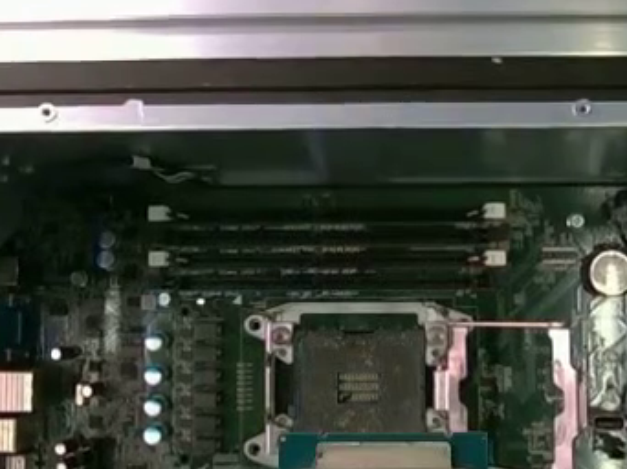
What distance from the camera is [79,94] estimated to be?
191 mm

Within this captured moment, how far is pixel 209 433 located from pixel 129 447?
0.127ft

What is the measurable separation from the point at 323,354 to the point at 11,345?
0.141 metres

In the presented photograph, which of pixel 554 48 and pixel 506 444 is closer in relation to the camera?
pixel 506 444

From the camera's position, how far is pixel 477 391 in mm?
323

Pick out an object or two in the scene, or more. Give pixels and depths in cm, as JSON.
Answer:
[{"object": "cpu cover", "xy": [574, 409], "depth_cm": 31.9}]

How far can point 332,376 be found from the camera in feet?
1.065

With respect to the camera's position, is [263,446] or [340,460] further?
[263,446]

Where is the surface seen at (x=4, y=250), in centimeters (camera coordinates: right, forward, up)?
(-13.3, 31.9, -0.7)

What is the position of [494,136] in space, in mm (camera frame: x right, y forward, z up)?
(61, 244, 33)

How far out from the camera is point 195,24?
0.366m

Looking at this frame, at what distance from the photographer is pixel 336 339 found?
32.6 cm

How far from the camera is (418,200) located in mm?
331

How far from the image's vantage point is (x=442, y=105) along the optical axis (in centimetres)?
18.5

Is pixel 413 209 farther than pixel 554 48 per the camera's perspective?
No

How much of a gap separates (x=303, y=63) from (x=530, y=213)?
17.8 cm

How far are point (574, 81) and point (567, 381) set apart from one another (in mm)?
180

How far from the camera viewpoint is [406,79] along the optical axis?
0.185m
